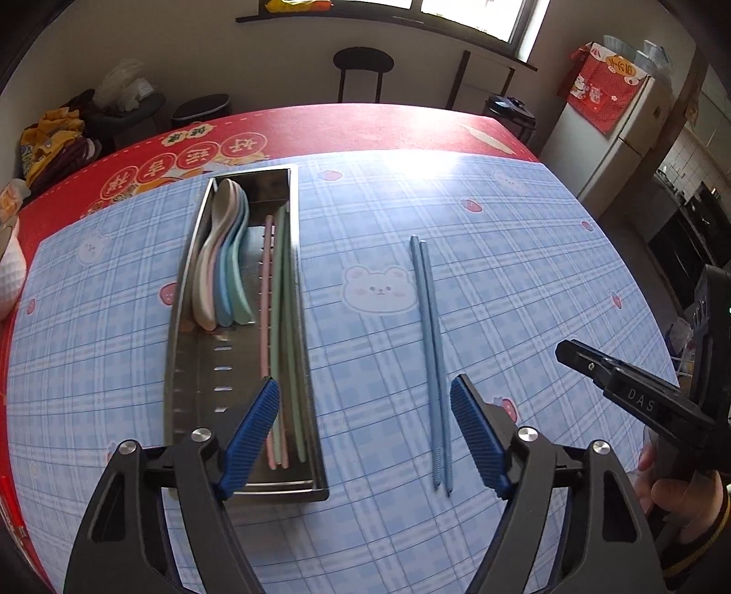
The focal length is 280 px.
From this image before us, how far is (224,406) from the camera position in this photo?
0.175m

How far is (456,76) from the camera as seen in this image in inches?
40.05

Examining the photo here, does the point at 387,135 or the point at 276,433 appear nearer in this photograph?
the point at 276,433

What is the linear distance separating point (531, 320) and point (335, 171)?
0.285m

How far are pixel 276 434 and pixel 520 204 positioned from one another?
0.423 metres

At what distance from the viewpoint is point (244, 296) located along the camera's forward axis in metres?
0.205

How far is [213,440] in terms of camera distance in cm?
6.6

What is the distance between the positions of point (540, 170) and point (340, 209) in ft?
1.492

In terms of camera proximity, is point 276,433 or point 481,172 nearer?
point 276,433

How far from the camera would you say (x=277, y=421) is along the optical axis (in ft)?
0.573

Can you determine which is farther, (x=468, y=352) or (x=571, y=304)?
(x=571, y=304)

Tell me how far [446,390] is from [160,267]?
282mm

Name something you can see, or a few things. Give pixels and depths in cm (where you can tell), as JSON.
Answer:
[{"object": "bin", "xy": [510, 110], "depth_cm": 91.3}, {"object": "fridge", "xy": [612, 151]}, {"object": "black stool", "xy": [363, 60]}, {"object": "red cloth", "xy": [366, 128], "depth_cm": 40.2}, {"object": "steel utensil tray", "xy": [183, 347], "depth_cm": 16.4}]

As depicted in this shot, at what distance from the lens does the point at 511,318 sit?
24.8cm

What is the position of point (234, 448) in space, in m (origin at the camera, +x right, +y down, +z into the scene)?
(-0.037, 0.041, 0.067)

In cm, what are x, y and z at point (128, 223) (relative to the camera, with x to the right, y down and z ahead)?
(-28.9, -9.9, 24.5)

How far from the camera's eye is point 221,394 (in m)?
0.179

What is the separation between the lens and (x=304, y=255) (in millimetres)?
251
